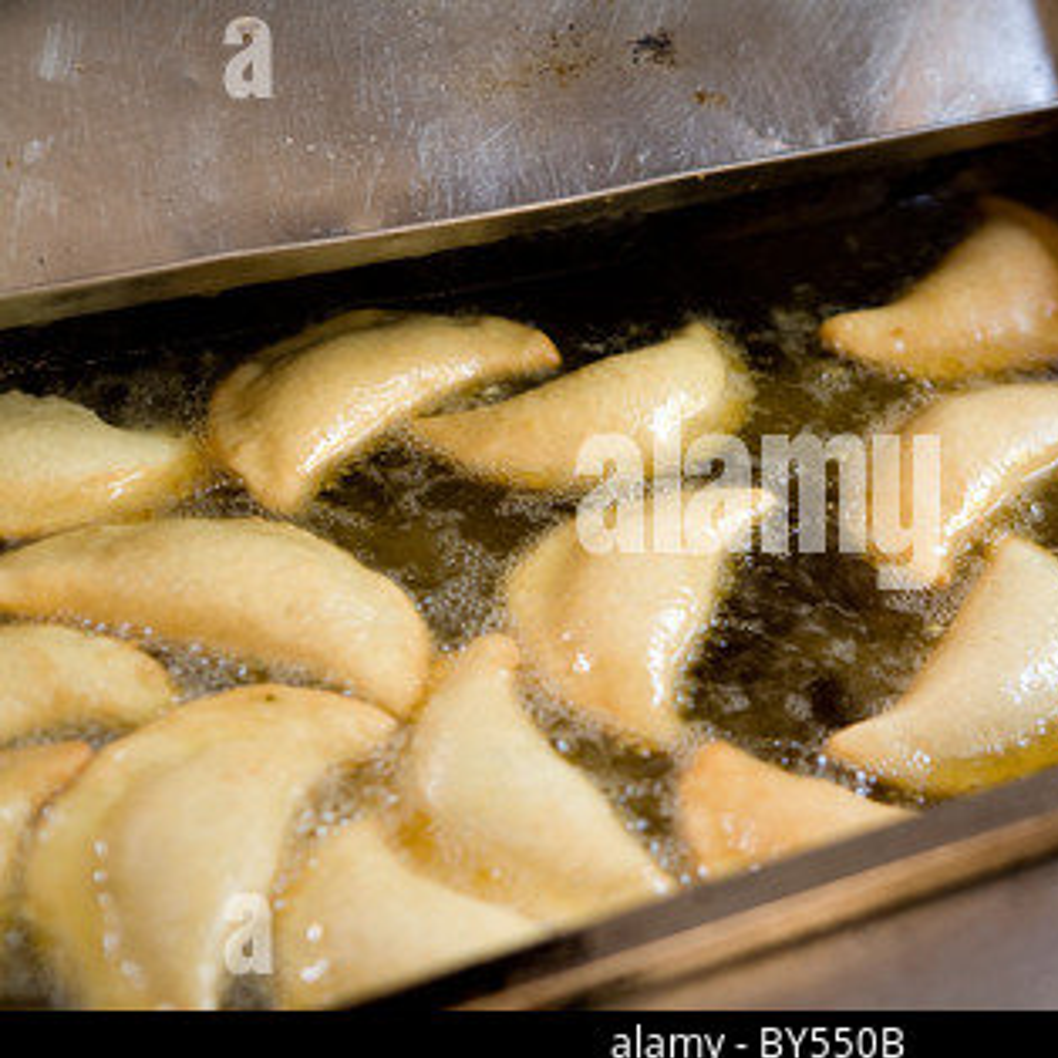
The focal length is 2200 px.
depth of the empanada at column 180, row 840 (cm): 71.4
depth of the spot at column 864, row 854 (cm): 64.6
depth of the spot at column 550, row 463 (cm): 87.9
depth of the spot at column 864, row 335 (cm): 94.3
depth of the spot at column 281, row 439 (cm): 86.5
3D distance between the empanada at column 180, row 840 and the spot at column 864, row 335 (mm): 376
